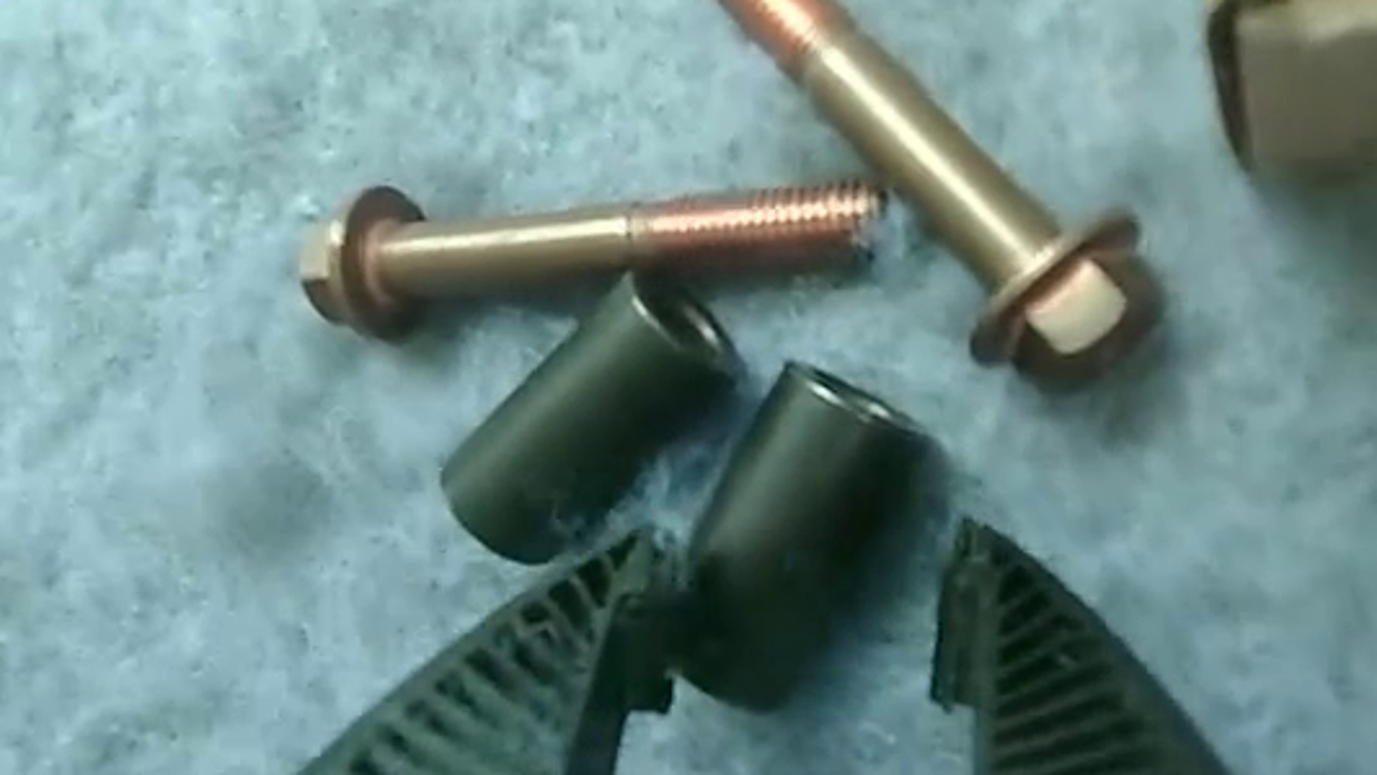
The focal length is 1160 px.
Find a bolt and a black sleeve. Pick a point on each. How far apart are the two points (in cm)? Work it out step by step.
Bolt: at (592, 238), depth ≈ 14.0 cm
Black sleeve: at (797, 497), depth ≈ 12.0 cm
Difference in the image plane ≈ 3.7 cm
Depth difference = 14.0 − 12.0 = 2.0 cm
Total distance = √(difference in the image plane² + depth difference²) = √(3.7² + 2.0²) = 4.2 cm
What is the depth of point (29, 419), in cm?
19.0
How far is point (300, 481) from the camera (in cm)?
16.6
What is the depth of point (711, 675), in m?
0.124
